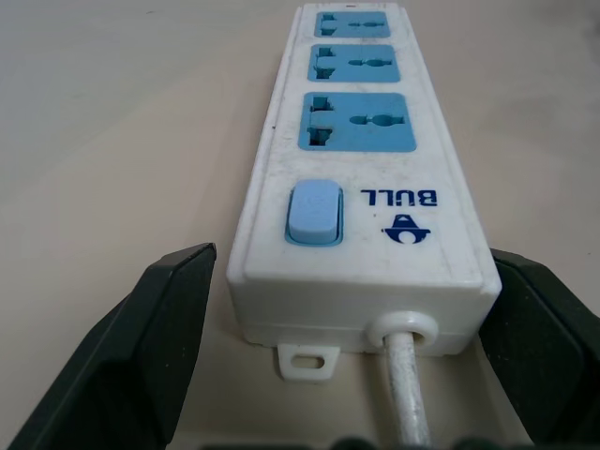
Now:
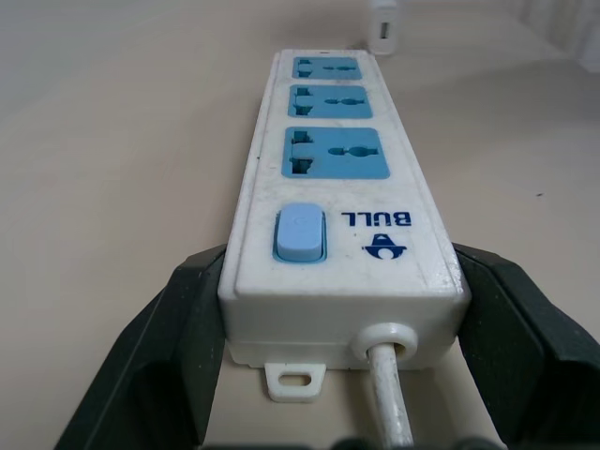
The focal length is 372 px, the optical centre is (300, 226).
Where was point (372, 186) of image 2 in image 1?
moved
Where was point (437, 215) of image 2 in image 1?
moved
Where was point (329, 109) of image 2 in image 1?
moved
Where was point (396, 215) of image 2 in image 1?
moved
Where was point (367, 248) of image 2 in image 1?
moved
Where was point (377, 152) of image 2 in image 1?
moved
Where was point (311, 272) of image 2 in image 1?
moved
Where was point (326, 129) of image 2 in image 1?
moved
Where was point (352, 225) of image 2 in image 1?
moved
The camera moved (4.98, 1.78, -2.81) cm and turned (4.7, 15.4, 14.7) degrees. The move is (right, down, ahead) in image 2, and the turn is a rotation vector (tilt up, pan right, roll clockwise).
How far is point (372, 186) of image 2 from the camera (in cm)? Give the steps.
Match in image 1: it moved, so can't triangulate
Depth ~ 10.8 cm
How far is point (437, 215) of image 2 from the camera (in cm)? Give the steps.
Match in image 1: it moved, so can't triangulate
Depth ~ 9.9 cm
